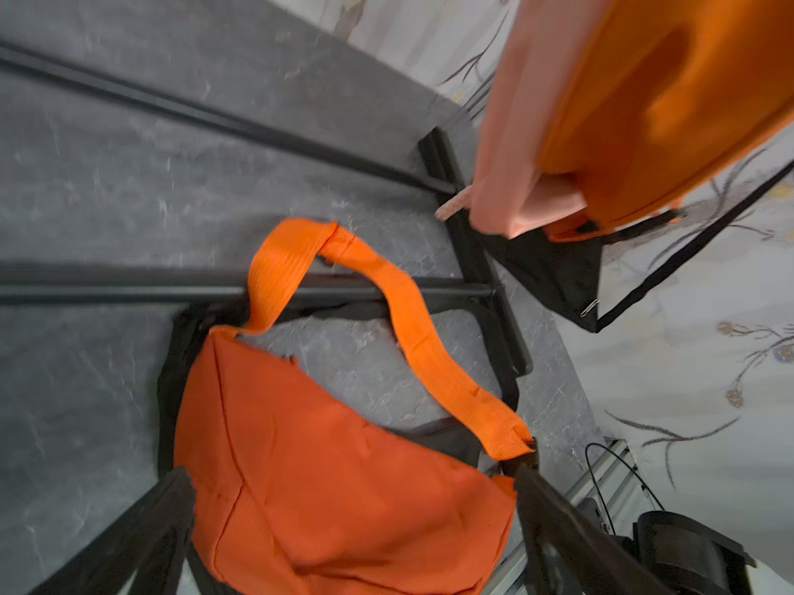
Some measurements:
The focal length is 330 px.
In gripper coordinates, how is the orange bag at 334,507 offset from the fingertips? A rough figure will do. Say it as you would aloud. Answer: Left fourteen millimetres; down one hundred thirty-eight millimetres; forward eighty-one millimetres.
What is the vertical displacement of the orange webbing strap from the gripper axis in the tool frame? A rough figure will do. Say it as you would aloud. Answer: Up six millimetres.
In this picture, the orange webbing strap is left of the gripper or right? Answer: Left.
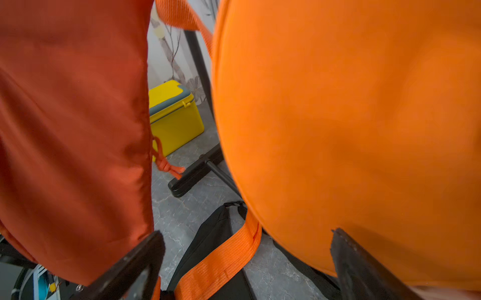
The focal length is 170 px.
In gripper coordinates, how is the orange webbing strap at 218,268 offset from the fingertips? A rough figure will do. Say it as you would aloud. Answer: Left fifty-two millimetres; down two hundred fifty-eight millimetres; forward one hundred thirty-two millimetres.
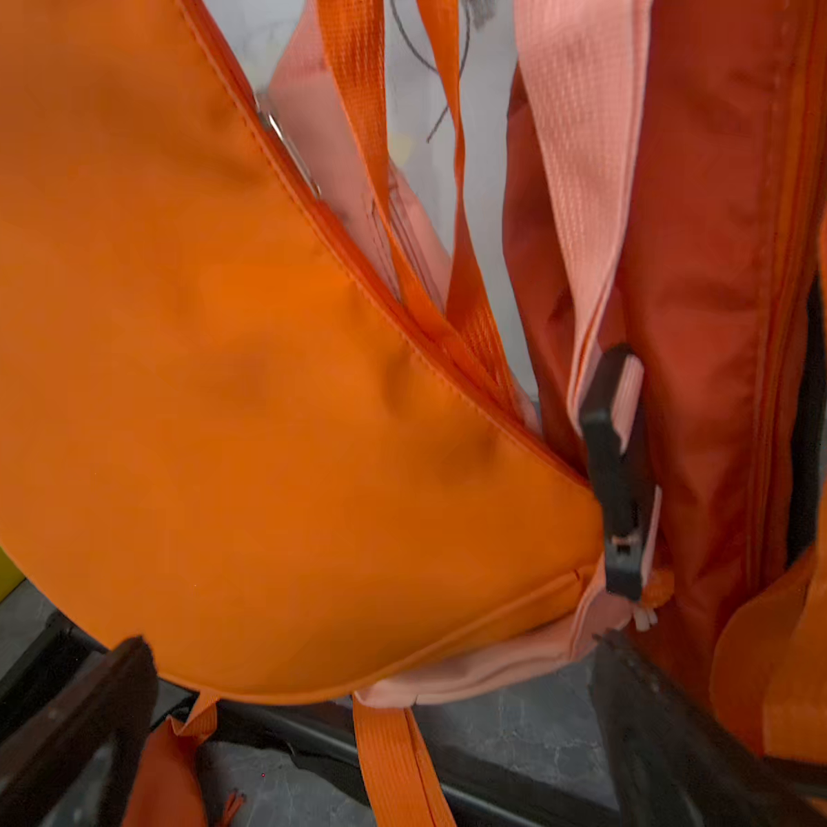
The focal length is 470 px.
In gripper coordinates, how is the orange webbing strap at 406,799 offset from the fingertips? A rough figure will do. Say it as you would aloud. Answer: Right twenty-seven millimetres; down two hundred seventy millimetres; forward one hundred four millimetres.
